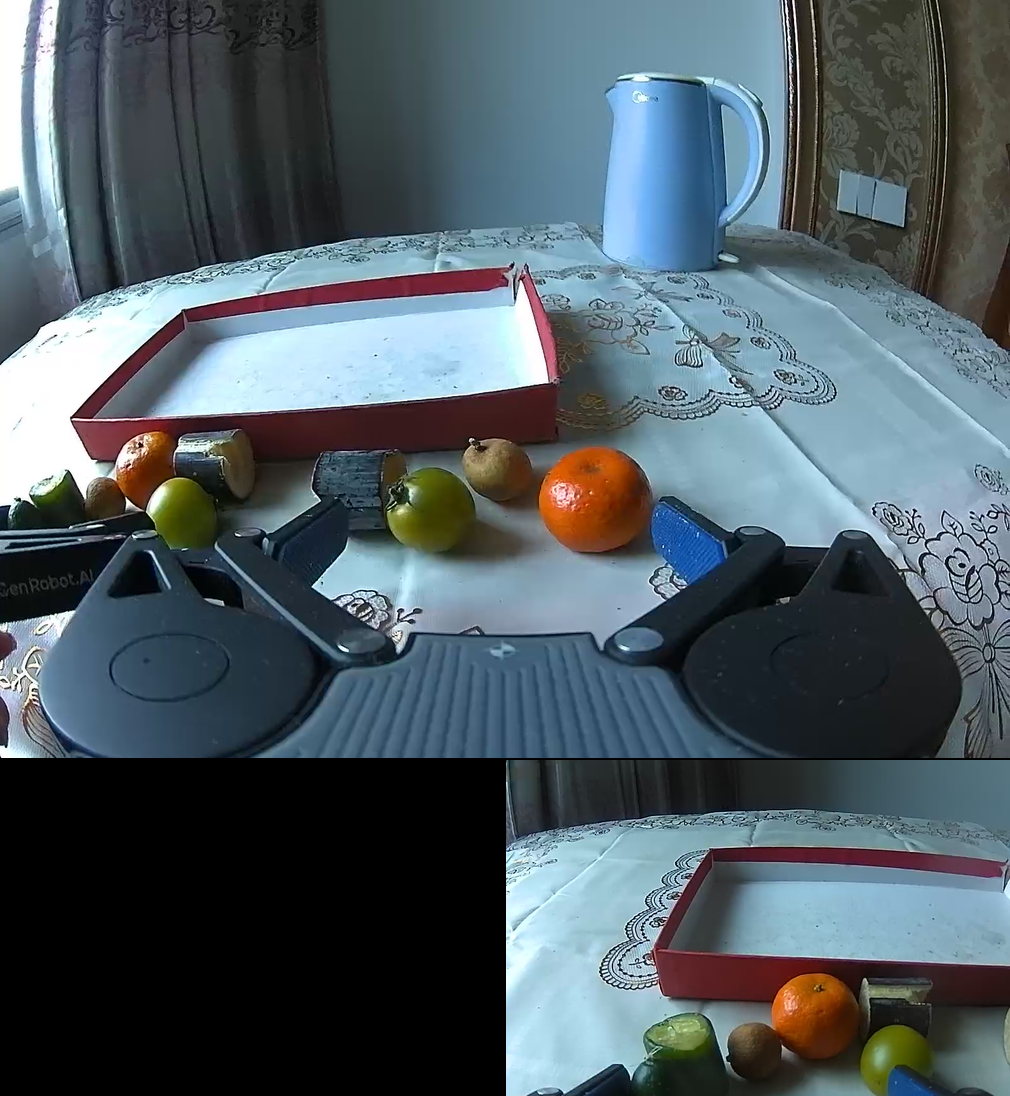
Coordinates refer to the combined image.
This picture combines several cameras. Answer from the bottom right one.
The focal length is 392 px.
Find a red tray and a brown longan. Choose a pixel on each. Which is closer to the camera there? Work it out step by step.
Red tray: at (828, 965), depth ≈ 20.0 cm
Brown longan: at (754, 1051), depth ≈ 17.2 cm
Depths: 17.2 < 20.0
Answer: brown longan
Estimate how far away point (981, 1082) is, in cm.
17.0
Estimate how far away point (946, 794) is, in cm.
100.6
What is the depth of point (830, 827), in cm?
54.7
